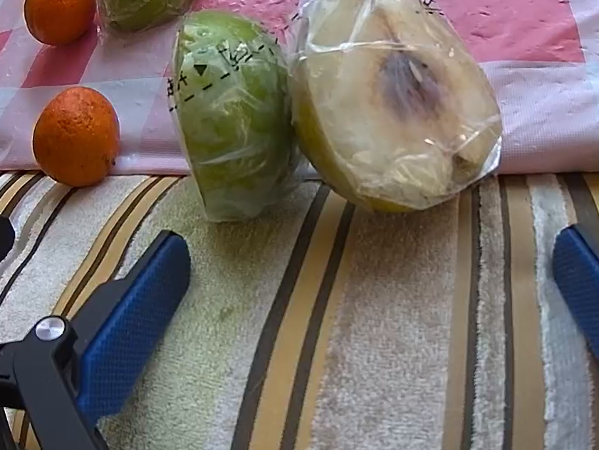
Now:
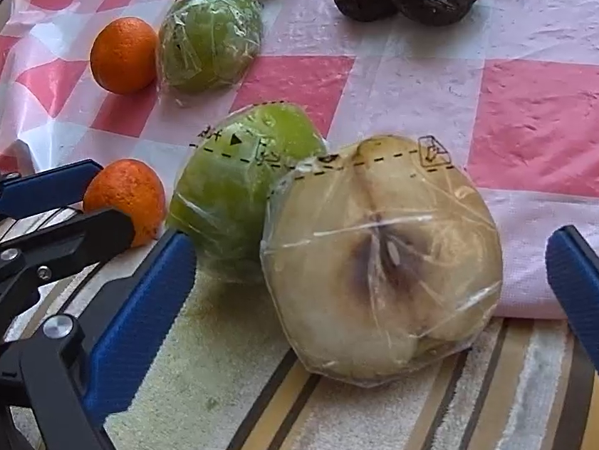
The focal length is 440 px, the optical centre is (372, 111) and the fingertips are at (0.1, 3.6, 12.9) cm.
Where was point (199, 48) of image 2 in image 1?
out of view
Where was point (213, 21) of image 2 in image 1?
out of view
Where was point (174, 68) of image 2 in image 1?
[119, 4]
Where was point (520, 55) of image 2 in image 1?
out of view
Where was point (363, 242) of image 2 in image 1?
[388, 58]
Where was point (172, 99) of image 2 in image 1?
[114, 40]
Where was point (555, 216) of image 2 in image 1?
[526, 80]
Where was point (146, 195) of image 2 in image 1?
[103, 117]
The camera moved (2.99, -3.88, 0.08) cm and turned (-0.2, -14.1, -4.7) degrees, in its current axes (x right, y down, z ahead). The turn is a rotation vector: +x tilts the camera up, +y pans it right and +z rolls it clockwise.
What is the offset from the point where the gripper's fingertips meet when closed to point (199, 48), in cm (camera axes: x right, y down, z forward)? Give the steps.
In image 1: out of view, so can't triangulate
Depth ≈ 19.7 cm
Right of the camera ≈ -8.2 cm
Down from the camera ≈ -3.0 cm
From the fingertips = (right, down, depth) - fingertips = (-8.2, -3.0, 19.7) - (0.1, 3.6, 12.9) = (-8.3, -6.6, 6.8) cm
Between the fingers? no
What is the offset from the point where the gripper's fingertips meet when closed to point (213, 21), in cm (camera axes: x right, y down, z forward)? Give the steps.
In image 1: out of view, so can't triangulate
Depth ≈ 19.9 cm
Right of the camera ≈ -7.7 cm
Down from the camera ≈ -4.3 cm
From the fingertips = (right, down, depth) - fingertips = (-7.7, -4.3, 19.9) - (0.1, 3.6, 12.9) = (-7.8, -7.9, 7.0) cm
Between the fingers? no
